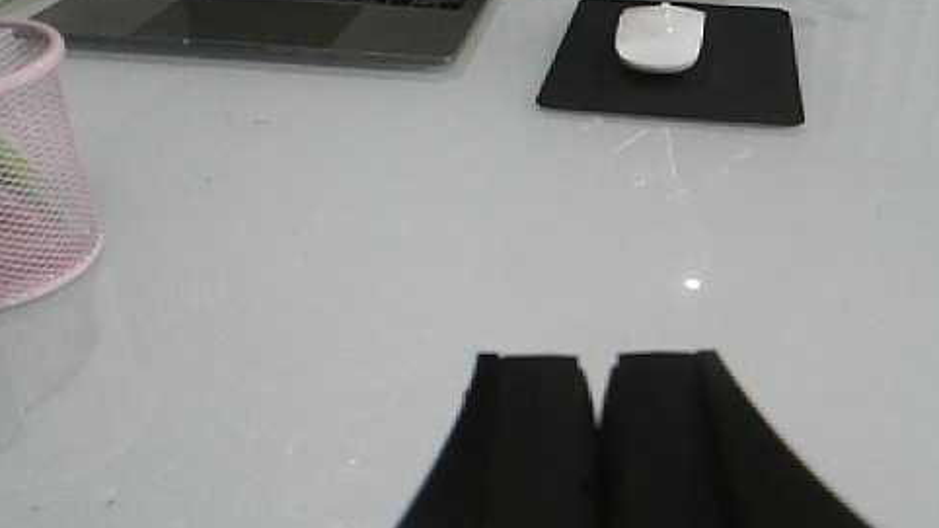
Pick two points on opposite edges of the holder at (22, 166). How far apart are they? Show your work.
True size ≈ 12.1 cm
Edge pixels: (34, 20), (34, 299)
Size in the image = 299 - 20 = 279 px
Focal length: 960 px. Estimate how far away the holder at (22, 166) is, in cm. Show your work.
Distance from the camera = focal length × true size / size in the image = 960 × 12.1 / 279 = 41.6 cm
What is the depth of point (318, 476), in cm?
32.9
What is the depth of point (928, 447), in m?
0.348
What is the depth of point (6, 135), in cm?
38.0
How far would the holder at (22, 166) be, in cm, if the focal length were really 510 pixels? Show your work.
Distance from the camera = focal length × true size / size in the image = 510 × 12.1 / 279 = 22.1 cm
